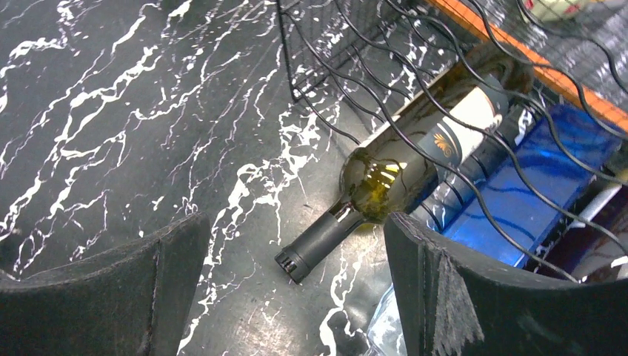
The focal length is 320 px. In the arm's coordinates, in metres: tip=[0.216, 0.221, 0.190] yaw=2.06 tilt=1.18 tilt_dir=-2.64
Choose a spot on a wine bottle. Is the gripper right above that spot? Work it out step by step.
Wine bottle: at (389, 178)
Spot straight below the gripper: (308, 245)
Offset right in the picture: about 0.065 m
Offset up in the picture: about 0.050 m
Picture right, in the arm's axes = (cos(yaw), sin(yaw)) = (cos(2.06), sin(2.06)) = (-0.470, 0.883)
Picture up, in the arm's axes = (-sin(yaw), cos(yaw)) = (-0.883, -0.470)
Move = offset right * picture right + offset up * picture up = 0.065 * (-0.470, 0.883) + 0.050 * (-0.883, -0.470) = (-0.075, 0.034) m
Target = tip + move = (0.216, 0.221) + (-0.075, 0.034) = (0.141, 0.255) m
Distance to move = sqrt((-0.075)^2 + 0.034^2) = 0.082 m
Lined up (within 0.02 m)? 0.082 >= 0.02, so no
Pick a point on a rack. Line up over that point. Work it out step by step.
Rack: at (343, 35)
Spot straight below the gripper: (308, 245)
Offset right in the picture: about 0.040 m
Offset up in the picture: about 0.255 m
Picture right, in the arm's axes = (cos(yaw), sin(yaw)) = (cos(2.06), sin(2.06)) = (-0.470, 0.883)
Picture up, in the arm's axes = (-sin(yaw), cos(yaw)) = (-0.883, -0.470)
Move = offset right * picture right + offset up * picture up = 0.040 * (-0.470, 0.883) + 0.255 * (-0.883, -0.470) = (-0.244, -0.085) m
Target = tip + move = (0.216, 0.221) + (-0.244, -0.085) = (-0.028, 0.136) m
Distance to move = sqrt((-0.244)^2 + (-0.085)^2) = 0.258 m
Already lined up (within 0.02 m)? 0.258 >= 0.02, so no
